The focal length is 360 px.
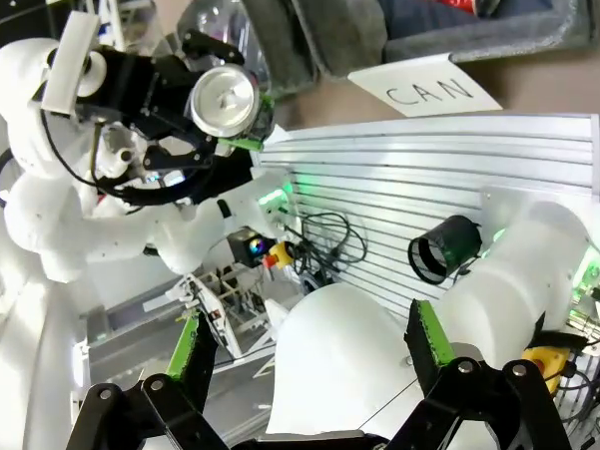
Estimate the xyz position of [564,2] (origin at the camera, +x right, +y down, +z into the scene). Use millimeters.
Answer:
(206, -175, 187)

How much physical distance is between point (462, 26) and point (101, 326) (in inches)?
250.51

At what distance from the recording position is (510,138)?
0.43 metres

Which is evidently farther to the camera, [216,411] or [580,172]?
[216,411]

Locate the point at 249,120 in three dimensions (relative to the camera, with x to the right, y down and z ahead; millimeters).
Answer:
(-35, -72, 242)

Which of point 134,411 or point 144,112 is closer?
point 134,411

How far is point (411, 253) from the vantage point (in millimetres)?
579

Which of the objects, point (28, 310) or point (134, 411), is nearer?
point (134, 411)

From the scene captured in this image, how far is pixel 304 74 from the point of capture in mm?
503

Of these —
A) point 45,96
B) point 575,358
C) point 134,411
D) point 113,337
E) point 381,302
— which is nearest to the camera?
point 134,411

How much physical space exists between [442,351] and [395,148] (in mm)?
574

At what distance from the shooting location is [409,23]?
339 mm

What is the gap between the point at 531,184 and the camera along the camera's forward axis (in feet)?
1.40

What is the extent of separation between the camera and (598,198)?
34.2 cm

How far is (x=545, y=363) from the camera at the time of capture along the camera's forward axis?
42.1cm

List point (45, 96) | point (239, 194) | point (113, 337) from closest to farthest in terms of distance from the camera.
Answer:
point (45, 96)
point (239, 194)
point (113, 337)

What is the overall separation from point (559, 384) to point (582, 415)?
0.09 metres

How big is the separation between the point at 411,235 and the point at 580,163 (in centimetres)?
37.8

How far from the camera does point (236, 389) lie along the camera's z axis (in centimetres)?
359.0

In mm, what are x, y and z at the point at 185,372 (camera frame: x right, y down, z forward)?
(-37, 47, 106)

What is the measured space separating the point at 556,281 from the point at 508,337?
0.12 metres

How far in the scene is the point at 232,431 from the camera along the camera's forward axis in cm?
311.5

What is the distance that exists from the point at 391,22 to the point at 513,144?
23.3cm
